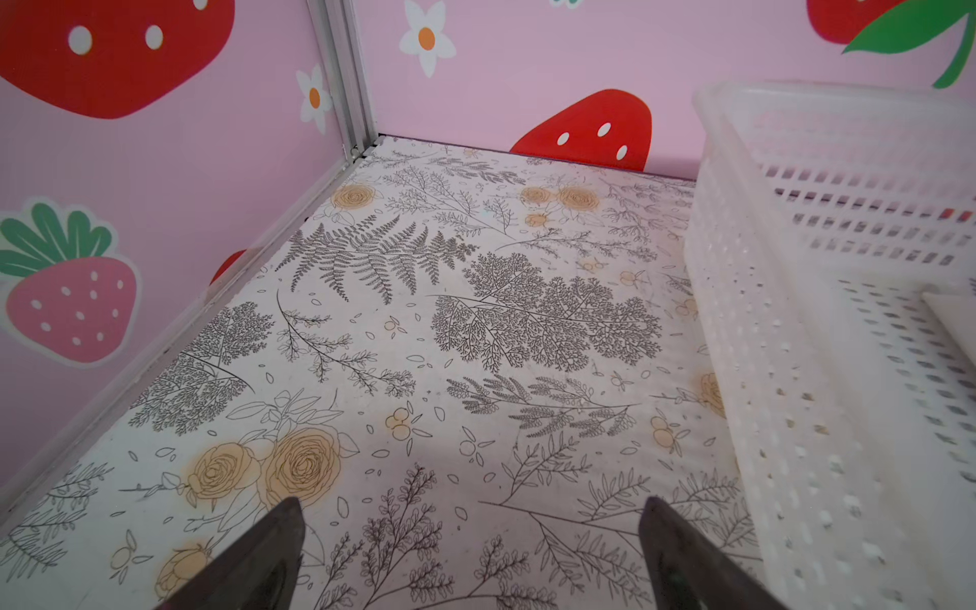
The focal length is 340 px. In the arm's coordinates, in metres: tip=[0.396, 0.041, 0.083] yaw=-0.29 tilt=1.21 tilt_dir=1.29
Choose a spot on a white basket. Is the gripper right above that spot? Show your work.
White basket: pixel (835, 208)
Going straight down, the gripper lands at: (473, 569)
Offset right in the image ≈ 0.249 m
Offset up in the image ≈ 0.181 m
Image right, in the arm's axes = (cos(yaw), sin(yaw)) = (cos(-0.29), sin(-0.29)) = (0.958, -0.286)
Image up, in the arm's axes = (-sin(yaw), cos(yaw)) = (0.286, 0.958)
Move = offset right · image right + offset up · image up = 0.249 · (0.958, -0.286) + 0.181 · (0.286, 0.958) = (0.290, 0.102) m
Goal = tip + move = (0.396, 0.041) + (0.290, 0.102) = (0.686, 0.143) m
Length of the move = √(0.290² + 0.102²) = 0.307 m
Lined up (within 0.02 m)? 0.307 ≥ 0.02, so no
